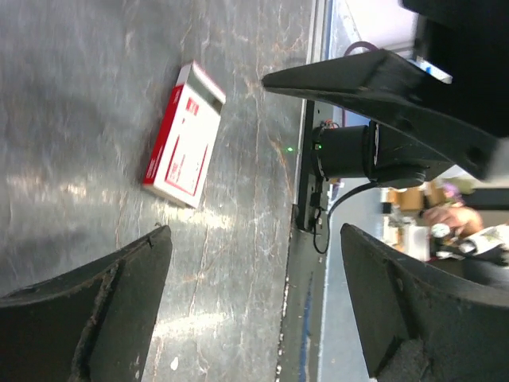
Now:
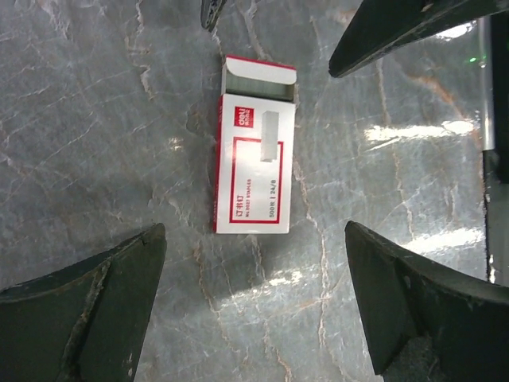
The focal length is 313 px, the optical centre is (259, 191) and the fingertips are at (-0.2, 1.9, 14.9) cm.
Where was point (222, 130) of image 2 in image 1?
[177, 109]
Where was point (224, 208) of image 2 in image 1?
[163, 168]
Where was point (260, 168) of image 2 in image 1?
[192, 150]
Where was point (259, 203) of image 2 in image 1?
[186, 175]
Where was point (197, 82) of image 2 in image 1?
[162, 65]
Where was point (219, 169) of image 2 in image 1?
[167, 137]
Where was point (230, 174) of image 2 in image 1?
[174, 144]
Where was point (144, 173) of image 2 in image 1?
[102, 110]
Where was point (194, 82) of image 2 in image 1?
[160, 64]
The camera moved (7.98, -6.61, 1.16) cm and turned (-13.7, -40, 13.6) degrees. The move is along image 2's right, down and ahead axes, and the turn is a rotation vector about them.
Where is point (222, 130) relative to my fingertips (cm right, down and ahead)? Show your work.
In image 1: (177, 109)
Lens distortion: small
Without the rotation = (177, 109) rotated by (13.7, 40, -13.6) degrees = (377, 10)
Shift in x = 377 - 222 = 155 px
Pixels from centre = 377 - 259 = 118 px
Depth = (focal length * move right - pixels from centre * move ahead) / shift = (313 * 7.98 - 118 * 1.16) / 155 = (2497.74 - 136.88) / 155 = 2360.86 / 155 = 15.2 cm
Right of the camera = (x - centre x) * depth / focal length = (222 - 259) * 15.2 / 313 = -1.8 cm
Down from the camera = (y - centre y) * depth / focal length = (130 - 191) * 15.2 / 313 = -3.0 cm
From the fingertips = (right, down, depth) - fingertips = (-1.8, -3.0, 15.2) - (-0.2, 1.9, 14.9) = (-1.6, -4.9, 0.3) cm
If I closed now, would that point be between the fingertips? no
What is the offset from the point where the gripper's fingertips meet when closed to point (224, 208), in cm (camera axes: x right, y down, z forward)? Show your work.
In image 1: (163, 168)
Lens distortion: small
Without the rotation = (163, 168) rotated by (13.7, 40, -13.6) degrees = (378, 83)
Shift in x = 378 - 224 = 154 px
Pixels from centre = 378 - 259 = 119 px
Depth = (focal length * move right - pixels from centre * move ahead) / shift = (313 * 7.98 - 119 * 1.16) / 154 = (2497.74 - 138.04) / 154 = 2359.7 / 154 = 15.3 cm
Right of the camera = (x - centre x) * depth / focal length = (224 - 259) * 15.3 / 313 = -1.7 cm
Down from the camera = (y - centre y) * depth / focal length = (208 - 191) * 15.3 / 313 = 0.8 cm
From the fingertips = (right, down, depth) - fingertips = (-1.7, 0.8, 15.3) - (-0.2, 1.9, 14.9) = (-1.5, -1.1, 0.4) cm
If I closed now, would that point be between the fingertips? maybe
